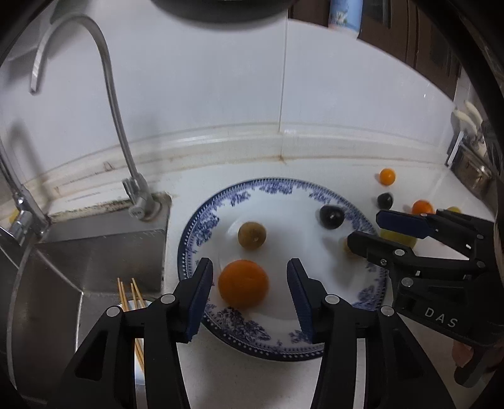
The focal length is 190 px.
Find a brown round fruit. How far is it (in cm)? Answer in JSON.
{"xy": [252, 235], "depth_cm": 18.1}
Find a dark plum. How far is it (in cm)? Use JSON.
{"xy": [331, 216], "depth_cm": 20.1}
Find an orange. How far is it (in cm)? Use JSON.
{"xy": [243, 288], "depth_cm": 13.6}
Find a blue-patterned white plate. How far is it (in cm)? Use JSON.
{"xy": [202, 233], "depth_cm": 19.7}
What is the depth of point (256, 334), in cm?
12.7
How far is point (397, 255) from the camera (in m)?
0.090
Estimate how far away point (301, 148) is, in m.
0.323
